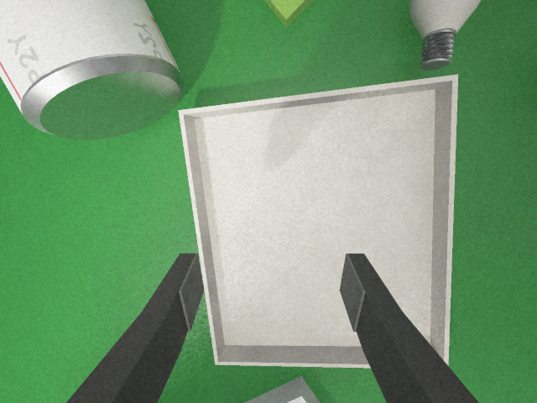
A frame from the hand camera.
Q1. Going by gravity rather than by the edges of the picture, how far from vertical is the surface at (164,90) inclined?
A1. 0°

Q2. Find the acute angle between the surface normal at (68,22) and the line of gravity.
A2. 27°

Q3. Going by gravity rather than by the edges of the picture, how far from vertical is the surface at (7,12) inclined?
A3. 86°

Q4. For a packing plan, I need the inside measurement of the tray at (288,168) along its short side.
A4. 6 inches

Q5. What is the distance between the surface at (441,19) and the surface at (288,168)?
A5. 4 inches

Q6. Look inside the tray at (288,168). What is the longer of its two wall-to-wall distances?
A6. 7 inches

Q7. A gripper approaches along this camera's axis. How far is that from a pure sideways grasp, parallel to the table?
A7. 78°

